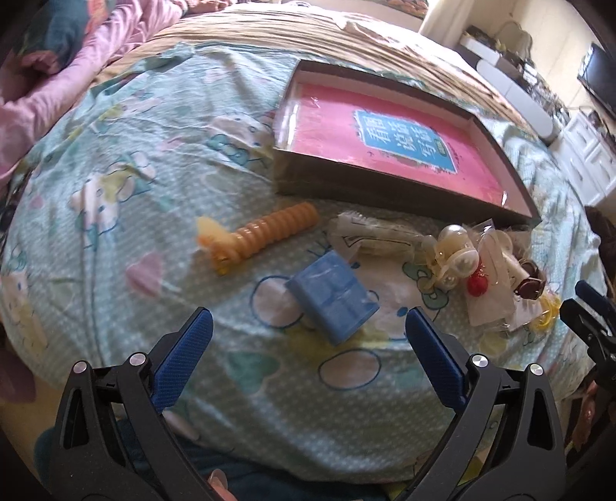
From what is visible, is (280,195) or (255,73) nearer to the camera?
(280,195)

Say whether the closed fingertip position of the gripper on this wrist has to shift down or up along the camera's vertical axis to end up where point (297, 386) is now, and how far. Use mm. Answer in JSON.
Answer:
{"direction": "down", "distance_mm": 44}

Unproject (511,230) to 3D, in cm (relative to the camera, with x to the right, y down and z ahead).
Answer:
(20.0, -1.5, 16.8)

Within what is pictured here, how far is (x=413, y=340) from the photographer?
0.10m

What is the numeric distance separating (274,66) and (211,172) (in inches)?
10.91

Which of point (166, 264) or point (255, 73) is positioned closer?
point (166, 264)

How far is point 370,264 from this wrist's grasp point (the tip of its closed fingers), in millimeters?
53

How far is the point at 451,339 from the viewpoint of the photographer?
0.08 meters

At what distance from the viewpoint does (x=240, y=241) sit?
5.22 inches

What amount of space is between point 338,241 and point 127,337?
6.01 inches

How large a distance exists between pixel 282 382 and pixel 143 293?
101 millimetres

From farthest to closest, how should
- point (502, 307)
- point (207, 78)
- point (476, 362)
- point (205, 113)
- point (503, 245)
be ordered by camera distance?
point (207, 78) → point (205, 113) → point (503, 245) → point (502, 307) → point (476, 362)

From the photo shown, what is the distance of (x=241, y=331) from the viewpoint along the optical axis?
122mm

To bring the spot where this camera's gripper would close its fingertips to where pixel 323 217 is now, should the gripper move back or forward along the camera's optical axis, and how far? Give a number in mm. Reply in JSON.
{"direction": "forward", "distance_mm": 39}

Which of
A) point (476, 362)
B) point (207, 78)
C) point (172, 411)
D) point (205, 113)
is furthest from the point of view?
point (207, 78)

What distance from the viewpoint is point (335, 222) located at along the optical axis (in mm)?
147

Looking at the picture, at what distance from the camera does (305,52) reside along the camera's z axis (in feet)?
1.16

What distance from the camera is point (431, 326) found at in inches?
3.45

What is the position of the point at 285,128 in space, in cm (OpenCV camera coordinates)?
(-2.0, -10.6, 19.4)

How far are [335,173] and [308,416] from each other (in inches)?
6.02

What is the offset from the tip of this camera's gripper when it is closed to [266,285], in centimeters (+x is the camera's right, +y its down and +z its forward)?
(-2.4, -1.2, 0.6)

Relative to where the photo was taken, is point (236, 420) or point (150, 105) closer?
point (236, 420)

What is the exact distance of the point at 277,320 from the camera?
0.13 meters

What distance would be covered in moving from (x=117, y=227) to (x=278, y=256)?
0.413ft

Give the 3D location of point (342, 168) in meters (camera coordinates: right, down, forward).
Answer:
(0.022, -0.050, 0.146)

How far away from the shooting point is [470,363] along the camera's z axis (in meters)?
0.06

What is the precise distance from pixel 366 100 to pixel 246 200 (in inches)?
9.48
